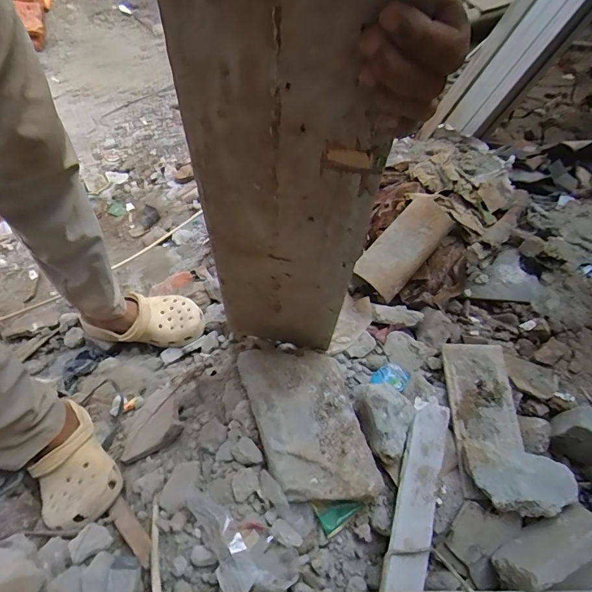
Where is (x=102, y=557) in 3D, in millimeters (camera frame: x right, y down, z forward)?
(-236, 319, 509)

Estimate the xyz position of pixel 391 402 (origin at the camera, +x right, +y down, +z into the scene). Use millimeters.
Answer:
(138, 154, 603)

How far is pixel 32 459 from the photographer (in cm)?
66.4

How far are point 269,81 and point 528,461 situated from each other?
0.623 metres

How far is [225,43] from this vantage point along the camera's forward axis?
0.915ft

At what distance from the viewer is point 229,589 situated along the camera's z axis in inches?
18.47

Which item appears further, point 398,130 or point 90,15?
point 90,15

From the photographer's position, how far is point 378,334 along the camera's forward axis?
76.4 centimetres

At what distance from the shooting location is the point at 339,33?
0.261 meters

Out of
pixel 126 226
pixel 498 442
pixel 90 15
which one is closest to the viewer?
pixel 498 442

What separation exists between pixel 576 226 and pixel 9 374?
1081mm

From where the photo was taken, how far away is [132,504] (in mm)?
612

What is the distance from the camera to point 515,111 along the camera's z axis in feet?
5.855

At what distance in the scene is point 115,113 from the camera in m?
1.618

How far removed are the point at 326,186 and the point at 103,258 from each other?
1.726ft

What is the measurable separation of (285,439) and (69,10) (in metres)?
2.122

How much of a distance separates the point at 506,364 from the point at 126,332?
0.727 metres

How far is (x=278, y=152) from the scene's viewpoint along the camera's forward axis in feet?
1.156

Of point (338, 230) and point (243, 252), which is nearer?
point (338, 230)

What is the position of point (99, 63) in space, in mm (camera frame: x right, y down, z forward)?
(-833, -988, 1776)

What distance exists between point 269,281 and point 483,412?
0.412 metres

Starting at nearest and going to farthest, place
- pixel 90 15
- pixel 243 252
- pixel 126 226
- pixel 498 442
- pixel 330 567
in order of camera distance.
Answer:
pixel 243 252
pixel 330 567
pixel 498 442
pixel 126 226
pixel 90 15

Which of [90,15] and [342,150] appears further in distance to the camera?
[90,15]
